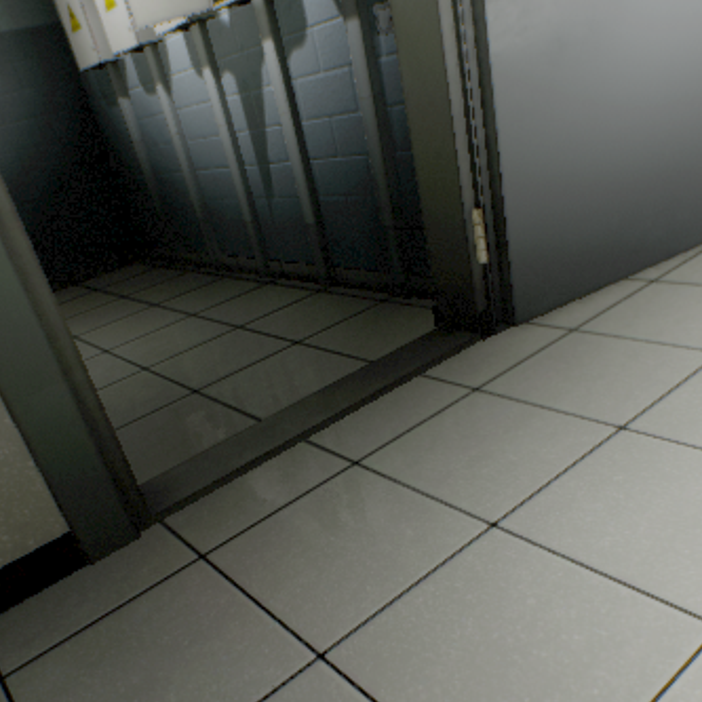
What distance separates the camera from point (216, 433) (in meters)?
2.24

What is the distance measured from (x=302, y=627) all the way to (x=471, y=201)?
5.10ft

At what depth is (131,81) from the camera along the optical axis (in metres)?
4.50

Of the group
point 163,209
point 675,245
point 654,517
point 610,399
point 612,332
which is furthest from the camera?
point 163,209

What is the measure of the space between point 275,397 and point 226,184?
2043 mm

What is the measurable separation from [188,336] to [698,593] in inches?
104

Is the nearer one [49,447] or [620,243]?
[49,447]

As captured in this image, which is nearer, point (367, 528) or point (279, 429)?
point (367, 528)

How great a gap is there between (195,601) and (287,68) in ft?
8.34

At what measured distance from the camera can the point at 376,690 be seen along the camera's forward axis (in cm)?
111

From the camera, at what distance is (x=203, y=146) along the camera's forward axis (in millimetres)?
4120

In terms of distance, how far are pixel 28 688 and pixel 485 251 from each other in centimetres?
187

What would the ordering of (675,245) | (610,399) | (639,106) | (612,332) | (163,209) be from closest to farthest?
(610,399)
(612,332)
(639,106)
(675,245)
(163,209)

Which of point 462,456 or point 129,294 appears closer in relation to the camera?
point 462,456

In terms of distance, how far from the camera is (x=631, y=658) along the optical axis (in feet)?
3.51

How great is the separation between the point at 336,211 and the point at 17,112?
9.21 ft

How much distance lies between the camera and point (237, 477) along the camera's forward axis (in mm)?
1929

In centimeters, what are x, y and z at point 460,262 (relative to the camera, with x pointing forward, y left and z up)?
(243, -38, 29)

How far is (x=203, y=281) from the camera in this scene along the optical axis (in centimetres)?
435

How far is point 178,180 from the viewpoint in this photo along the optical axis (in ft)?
14.9

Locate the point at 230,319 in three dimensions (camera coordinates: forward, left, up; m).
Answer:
(3.45, 0.61, 0.13)

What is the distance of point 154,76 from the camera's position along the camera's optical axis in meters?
4.16

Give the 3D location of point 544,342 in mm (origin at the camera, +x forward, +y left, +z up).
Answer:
(2356, -661, 11)
